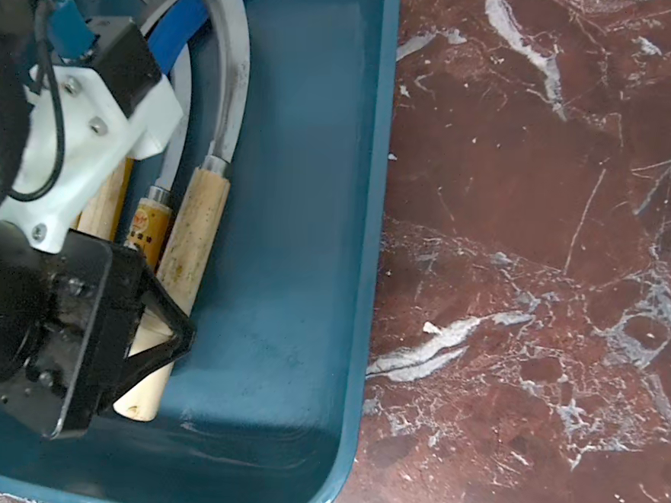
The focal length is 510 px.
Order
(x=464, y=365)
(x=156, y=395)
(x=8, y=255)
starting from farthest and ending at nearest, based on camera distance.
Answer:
(x=464, y=365) → (x=156, y=395) → (x=8, y=255)

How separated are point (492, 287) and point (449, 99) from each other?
111 mm

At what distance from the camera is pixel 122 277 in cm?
18.6

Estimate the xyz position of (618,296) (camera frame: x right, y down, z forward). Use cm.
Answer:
(15.5, 2.4, 29.7)

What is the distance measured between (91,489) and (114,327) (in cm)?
11.4

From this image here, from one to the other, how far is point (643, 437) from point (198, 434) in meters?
0.249

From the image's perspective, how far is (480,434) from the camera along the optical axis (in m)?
0.292

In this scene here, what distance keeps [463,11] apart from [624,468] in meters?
0.265

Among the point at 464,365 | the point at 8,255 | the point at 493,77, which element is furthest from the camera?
the point at 493,77

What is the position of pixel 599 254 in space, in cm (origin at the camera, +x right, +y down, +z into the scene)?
(14.6, 0.3, 30.2)

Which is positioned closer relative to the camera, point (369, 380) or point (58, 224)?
point (58, 224)

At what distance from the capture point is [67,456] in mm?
285

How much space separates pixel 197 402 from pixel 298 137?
16.9cm

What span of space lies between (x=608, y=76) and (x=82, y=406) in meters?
0.322

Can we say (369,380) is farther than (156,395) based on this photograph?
Yes

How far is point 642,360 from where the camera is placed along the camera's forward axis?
0.950ft

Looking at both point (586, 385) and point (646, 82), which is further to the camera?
point (646, 82)

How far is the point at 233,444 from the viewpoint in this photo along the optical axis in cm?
30.1

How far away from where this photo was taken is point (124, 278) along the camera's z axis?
18.7 centimetres

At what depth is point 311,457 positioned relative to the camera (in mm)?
289

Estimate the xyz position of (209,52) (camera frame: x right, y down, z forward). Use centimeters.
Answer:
(-8.8, -12.5, 35.3)

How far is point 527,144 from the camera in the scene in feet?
1.045

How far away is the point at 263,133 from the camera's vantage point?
0.337m
